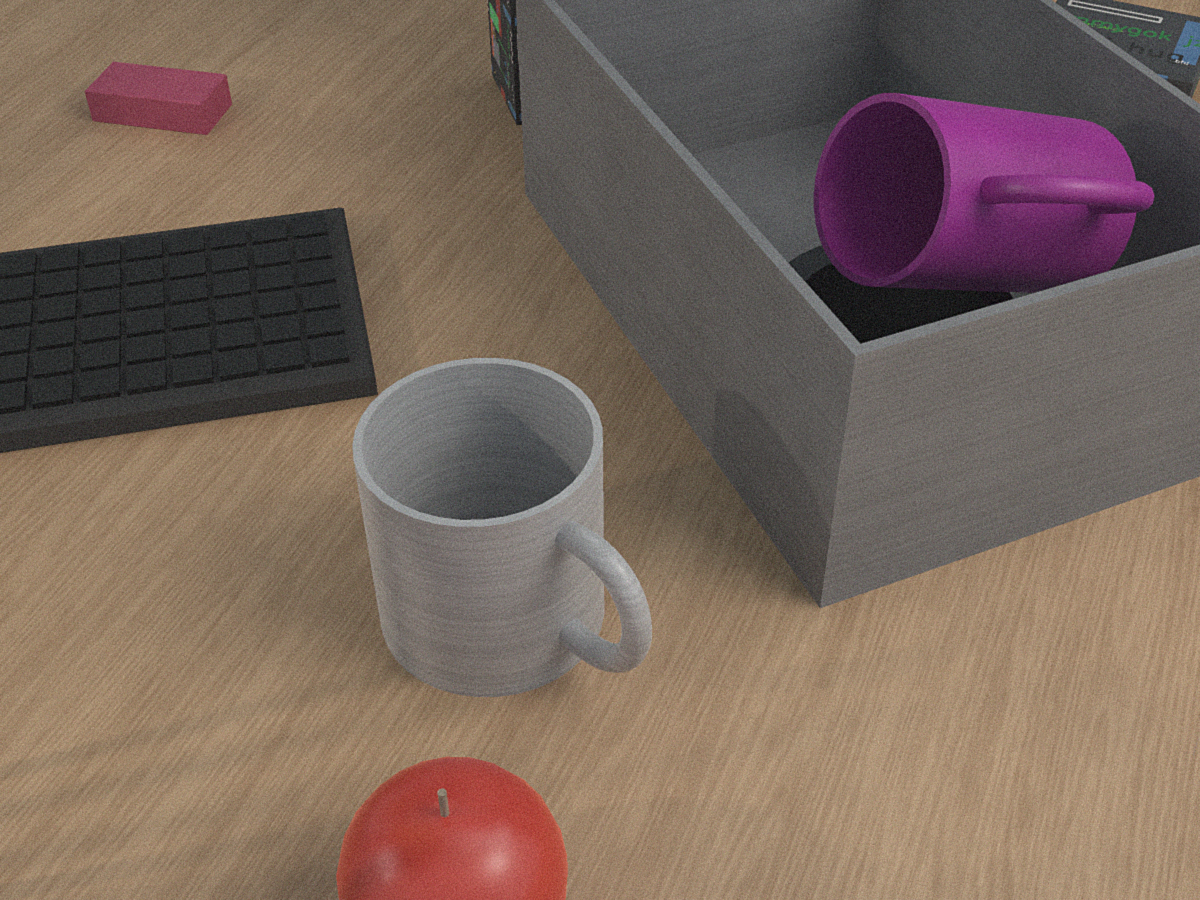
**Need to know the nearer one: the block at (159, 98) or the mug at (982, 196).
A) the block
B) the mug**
B

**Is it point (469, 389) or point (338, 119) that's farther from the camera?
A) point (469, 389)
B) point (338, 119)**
B

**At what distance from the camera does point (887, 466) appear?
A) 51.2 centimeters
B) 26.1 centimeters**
A

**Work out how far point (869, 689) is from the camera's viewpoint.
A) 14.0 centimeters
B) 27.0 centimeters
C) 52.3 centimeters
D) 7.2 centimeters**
C

